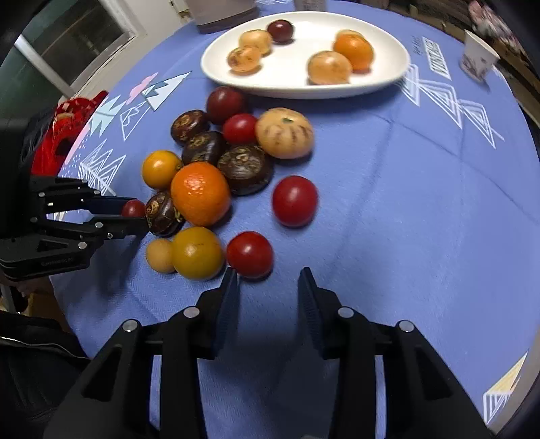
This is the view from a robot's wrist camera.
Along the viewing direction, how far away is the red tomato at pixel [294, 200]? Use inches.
around 4.9 inches

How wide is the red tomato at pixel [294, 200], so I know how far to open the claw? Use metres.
around 0.030 metres

